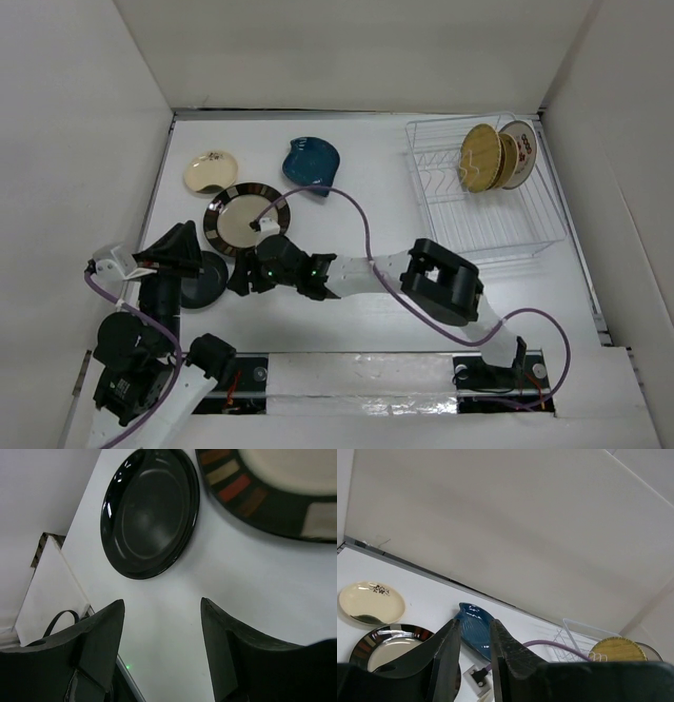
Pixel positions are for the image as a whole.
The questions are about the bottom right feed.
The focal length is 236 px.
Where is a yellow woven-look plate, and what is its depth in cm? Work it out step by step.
Pixel: (617, 647)
Edge pixels: (591, 649), (640, 648)
Apparent size = √((640 − 591)² + (649 − 648)²) = 49 px
Actual size ≈ 14.7 cm
Distance = focal length × actual size ÷ apparent size = 236 × 14.7 ÷ 49 = 70.8 cm
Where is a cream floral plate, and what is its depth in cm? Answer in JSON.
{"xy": [370, 603], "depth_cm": 57.5}
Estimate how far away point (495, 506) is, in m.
0.71
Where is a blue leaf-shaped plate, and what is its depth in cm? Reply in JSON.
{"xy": [469, 611], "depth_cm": 70.5}
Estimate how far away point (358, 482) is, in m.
0.64
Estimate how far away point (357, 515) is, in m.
0.69
